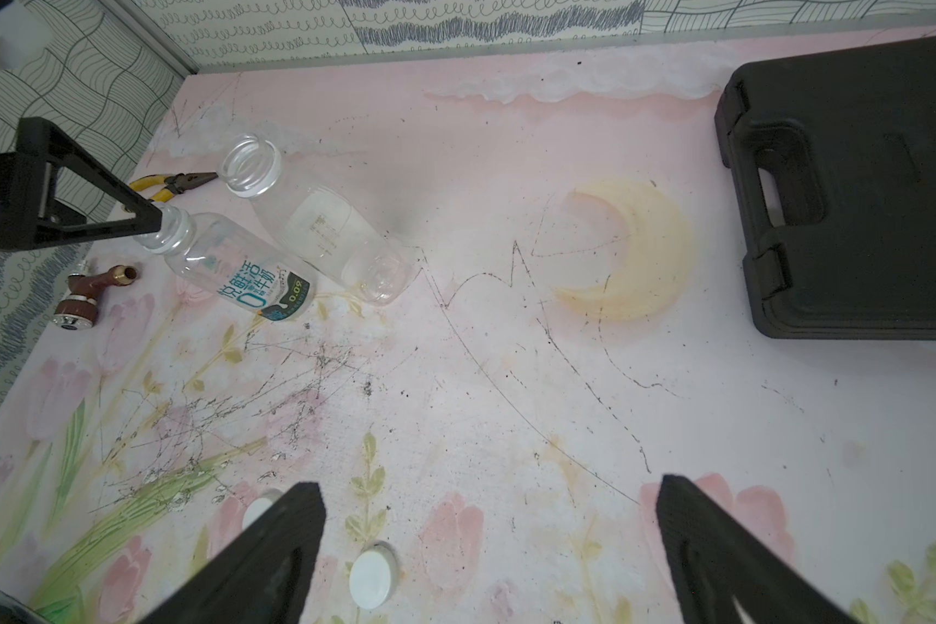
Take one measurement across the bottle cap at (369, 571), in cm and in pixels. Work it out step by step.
Actual size ≈ 4.0 cm
Opposite edges: (356, 558), (391, 593)
Size in pixels = √((391 - 356)² + (593 - 558)²) = 49 px
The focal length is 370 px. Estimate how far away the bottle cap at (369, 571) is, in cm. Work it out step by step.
Depth = focal length × actual size / size in pixels = 370 × 4.0 / 49 = 30.2 cm
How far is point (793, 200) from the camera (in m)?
0.32
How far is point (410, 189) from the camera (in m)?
0.46
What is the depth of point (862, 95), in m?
0.30
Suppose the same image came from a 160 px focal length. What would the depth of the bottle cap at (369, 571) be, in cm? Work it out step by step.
Depth = focal length × actual size / size in pixels = 160 × 4.0 / 49 = 13.1 cm
